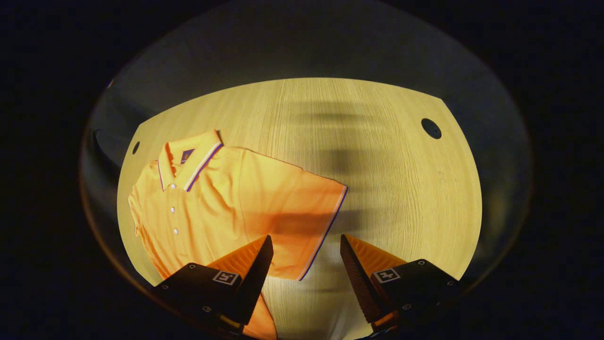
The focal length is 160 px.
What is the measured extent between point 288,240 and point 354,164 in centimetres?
13.7

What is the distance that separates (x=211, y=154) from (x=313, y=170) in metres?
0.17

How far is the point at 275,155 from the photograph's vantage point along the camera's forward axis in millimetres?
207

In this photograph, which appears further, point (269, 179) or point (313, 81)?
point (313, 81)

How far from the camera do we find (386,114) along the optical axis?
0.702ft

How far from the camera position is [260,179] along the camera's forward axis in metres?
0.19

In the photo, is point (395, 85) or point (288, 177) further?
point (395, 85)

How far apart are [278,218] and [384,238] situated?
0.449ft

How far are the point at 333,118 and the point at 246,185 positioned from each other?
0.566ft

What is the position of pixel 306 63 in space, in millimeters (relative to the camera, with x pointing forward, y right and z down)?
(224, 6, -250)

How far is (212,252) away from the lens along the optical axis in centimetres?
16.0

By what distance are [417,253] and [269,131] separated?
306 millimetres

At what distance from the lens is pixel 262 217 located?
0.18m

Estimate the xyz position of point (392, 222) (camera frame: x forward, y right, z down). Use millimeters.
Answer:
(159, 115, 70)

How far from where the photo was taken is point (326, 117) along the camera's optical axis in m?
0.22

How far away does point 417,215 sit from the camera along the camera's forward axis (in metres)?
0.16

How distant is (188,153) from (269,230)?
0.21 metres

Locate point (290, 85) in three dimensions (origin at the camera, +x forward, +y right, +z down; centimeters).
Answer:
(26.2, -2.4, -20.5)

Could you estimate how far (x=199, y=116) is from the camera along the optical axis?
25.6 cm

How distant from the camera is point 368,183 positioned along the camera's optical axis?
181 mm

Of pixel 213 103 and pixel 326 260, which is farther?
pixel 213 103
